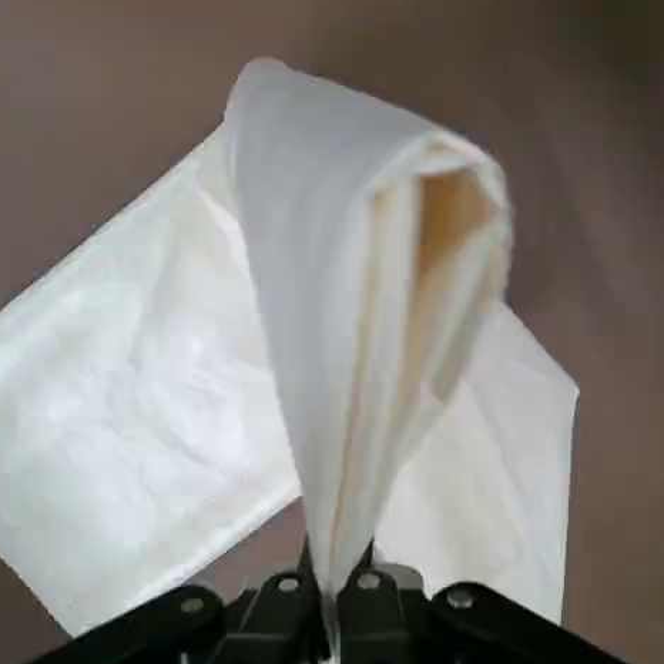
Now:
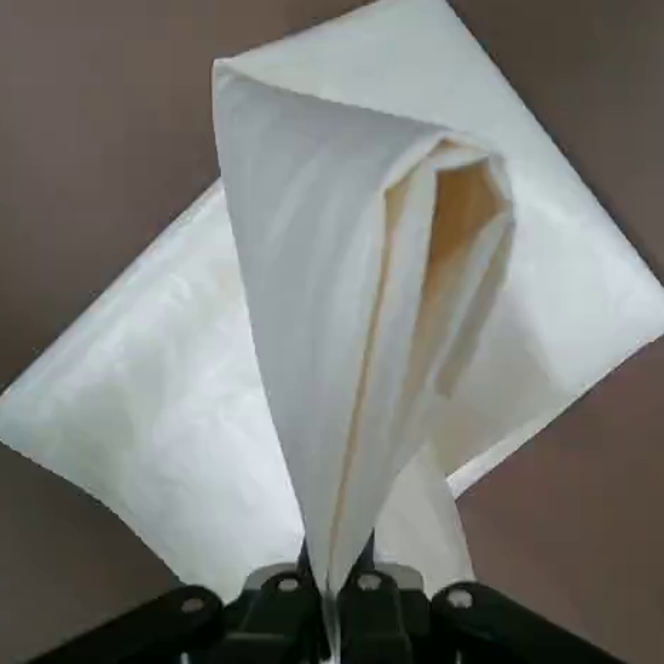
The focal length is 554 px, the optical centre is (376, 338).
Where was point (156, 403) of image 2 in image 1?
[6, 436]
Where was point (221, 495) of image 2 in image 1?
[62, 514]
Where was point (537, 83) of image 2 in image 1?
hidden
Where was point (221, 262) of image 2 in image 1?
[66, 324]
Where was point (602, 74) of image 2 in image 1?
hidden
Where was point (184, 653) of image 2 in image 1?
on the gripper
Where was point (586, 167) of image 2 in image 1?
hidden
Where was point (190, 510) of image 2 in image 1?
[35, 526]
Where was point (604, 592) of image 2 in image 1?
hidden
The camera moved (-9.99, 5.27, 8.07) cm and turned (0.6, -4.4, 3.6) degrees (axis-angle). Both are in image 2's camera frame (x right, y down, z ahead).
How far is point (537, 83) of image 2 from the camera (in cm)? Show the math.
Match in image 1: hidden, so can't triangulate
Estimated depth ≈ 31.4 cm
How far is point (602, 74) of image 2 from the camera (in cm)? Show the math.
Match in image 1: hidden, so can't triangulate
Estimated depth ≈ 31.2 cm
